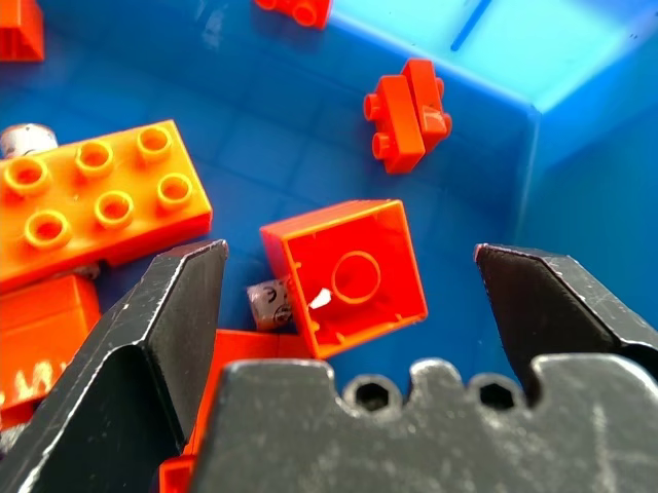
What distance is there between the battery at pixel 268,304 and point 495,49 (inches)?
5.4 in
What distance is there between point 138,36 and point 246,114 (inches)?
2.0 in
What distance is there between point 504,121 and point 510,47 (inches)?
1.2 in
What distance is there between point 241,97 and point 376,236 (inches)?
3.2 in
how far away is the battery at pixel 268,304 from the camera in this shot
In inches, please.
4.9 in
